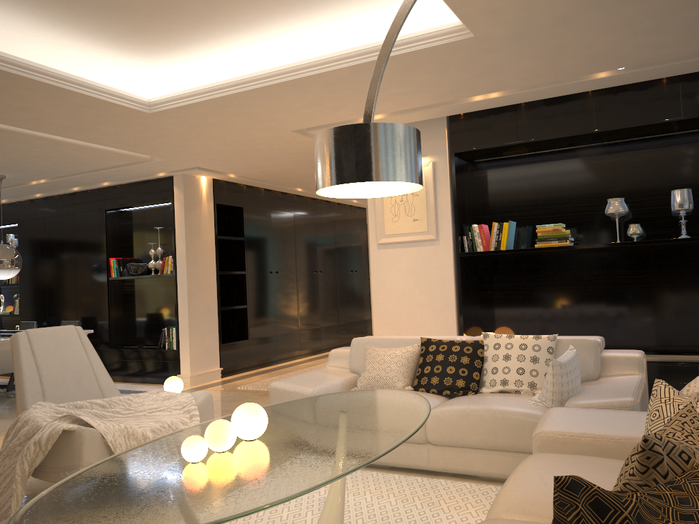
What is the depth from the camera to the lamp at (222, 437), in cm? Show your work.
Opposite edges: (220, 419), (220, 452)
True size parallel to the image plane ~ 12.3 cm
Apparent size = 452 - 419 = 33 px
Focal length ~ 610 px
Depth = focal length * true size / apparent size = 610 * 12.3 / 33 = 227.4 cm
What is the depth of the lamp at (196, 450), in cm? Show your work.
Opposite edges: (194, 435), (194, 463)
True size parallel to the image plane ~ 9.7 cm
Apparent size = 463 - 435 = 28 px
Depth = focal length * true size / apparent size = 610 * 9.7 / 28 = 211.3 cm
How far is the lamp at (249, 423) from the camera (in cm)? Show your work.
Opposite edges: (249, 402), (249, 440)
True size parallel to the image plane ~ 14.9 cm
Apparent size = 440 - 402 = 38 px
Depth = focal length * true size / apparent size = 610 * 14.9 / 38 = 239.2 cm
